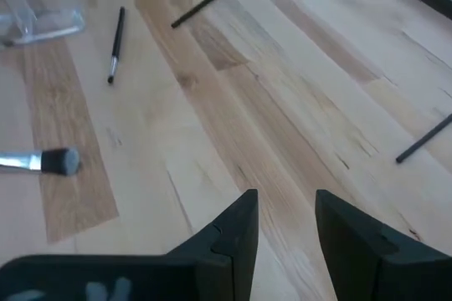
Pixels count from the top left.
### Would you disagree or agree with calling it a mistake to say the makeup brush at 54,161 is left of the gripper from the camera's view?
disagree

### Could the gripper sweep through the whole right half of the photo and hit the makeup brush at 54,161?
no

